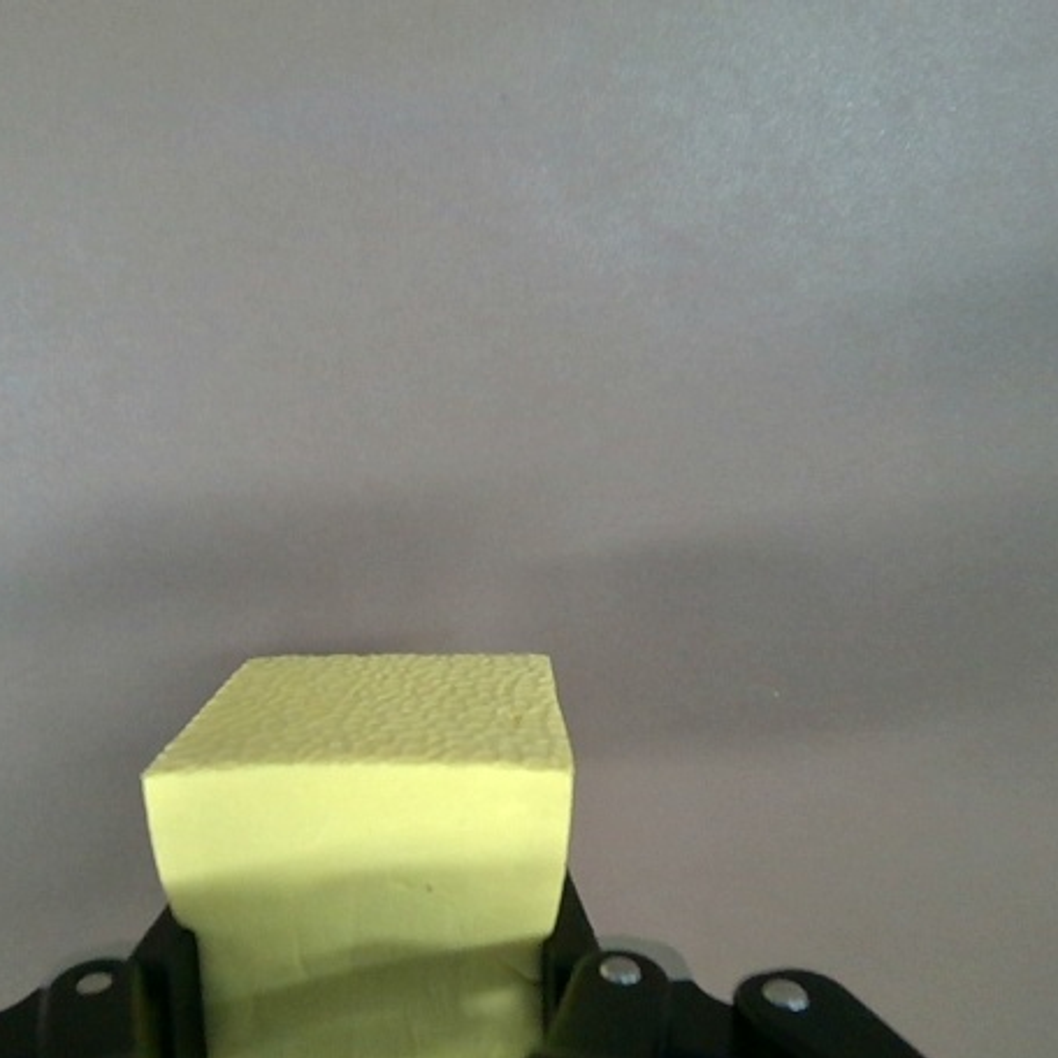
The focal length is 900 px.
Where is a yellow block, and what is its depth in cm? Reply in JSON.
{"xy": [360, 813], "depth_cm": 11.5}
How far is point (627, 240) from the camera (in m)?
0.244
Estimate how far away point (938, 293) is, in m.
0.243
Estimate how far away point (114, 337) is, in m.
0.258
